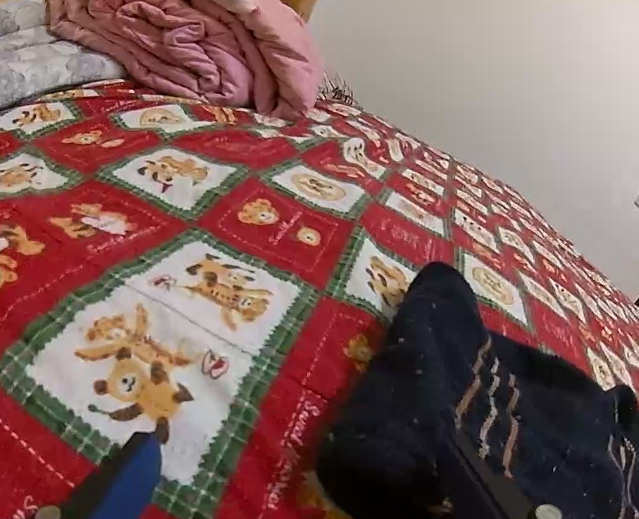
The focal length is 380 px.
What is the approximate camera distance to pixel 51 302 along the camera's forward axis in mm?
127

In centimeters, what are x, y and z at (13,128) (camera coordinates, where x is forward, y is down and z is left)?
(24.9, -14.1, 27.4)

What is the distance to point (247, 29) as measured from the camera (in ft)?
1.50

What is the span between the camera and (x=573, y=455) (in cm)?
15.9

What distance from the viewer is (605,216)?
1.71 m

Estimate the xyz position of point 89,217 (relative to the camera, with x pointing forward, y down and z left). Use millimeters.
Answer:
(191, -31, 133)

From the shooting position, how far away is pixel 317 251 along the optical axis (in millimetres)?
256

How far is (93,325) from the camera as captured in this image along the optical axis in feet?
0.42

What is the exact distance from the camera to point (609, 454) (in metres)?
0.17

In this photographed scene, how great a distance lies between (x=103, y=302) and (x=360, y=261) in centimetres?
17.5

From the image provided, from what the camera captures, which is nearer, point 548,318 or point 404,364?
point 404,364

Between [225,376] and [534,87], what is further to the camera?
[534,87]

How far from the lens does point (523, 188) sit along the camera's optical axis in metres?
1.76

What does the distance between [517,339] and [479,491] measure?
0.794 feet

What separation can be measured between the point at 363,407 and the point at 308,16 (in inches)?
65.42

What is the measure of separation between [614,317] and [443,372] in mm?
736

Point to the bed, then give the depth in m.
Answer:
(74, 259), 0.155 m

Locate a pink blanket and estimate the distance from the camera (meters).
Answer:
(184, 32), 0.428 meters

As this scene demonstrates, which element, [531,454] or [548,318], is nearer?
[531,454]
